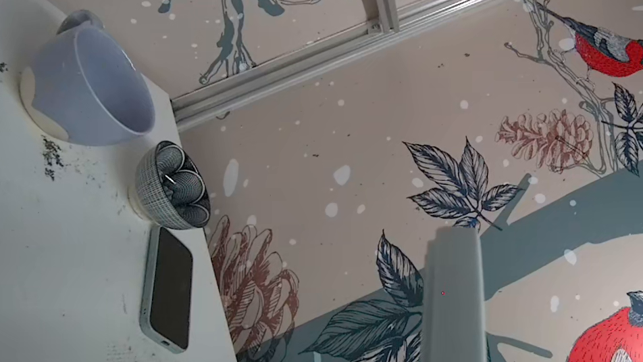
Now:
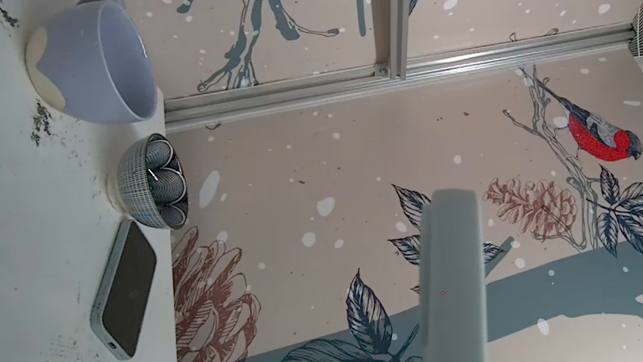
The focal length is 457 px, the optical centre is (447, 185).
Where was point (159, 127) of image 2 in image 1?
[169, 130]
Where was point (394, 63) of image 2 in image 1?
[384, 17]
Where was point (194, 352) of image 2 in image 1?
[247, 329]
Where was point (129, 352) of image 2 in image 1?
[182, 345]
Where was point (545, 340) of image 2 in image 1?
[573, 270]
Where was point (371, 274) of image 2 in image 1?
[396, 233]
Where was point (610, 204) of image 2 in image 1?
[627, 122]
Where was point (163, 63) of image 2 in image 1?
[160, 64]
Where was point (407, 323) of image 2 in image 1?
hidden
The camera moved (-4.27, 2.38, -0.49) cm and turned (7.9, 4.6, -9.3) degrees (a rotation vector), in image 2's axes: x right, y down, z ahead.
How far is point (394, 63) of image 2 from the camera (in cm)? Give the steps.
Same point in image 1: (384, 17)
Lens distortion: small, but non-square pixels can throw off triangulation
Depth by eye ≈ 84.8 cm
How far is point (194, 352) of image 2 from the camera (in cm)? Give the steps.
Same point in image 1: (247, 329)
Lens distortion: small, but non-square pixels can throw off triangulation
Depth by eye ≈ 70.1 cm
